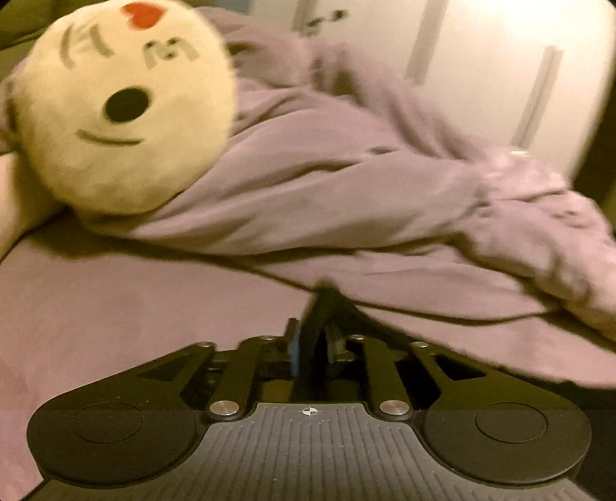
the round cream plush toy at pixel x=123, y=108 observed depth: 19.7 centimeters
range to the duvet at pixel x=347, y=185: 28.6 centimeters
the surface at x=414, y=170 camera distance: 31.2 centimeters
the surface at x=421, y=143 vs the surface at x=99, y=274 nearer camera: The surface at x=99, y=274
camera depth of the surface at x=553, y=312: 34.3 centimeters
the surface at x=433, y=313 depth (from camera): 30.2 centimeters
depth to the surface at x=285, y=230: 28.3 centimeters
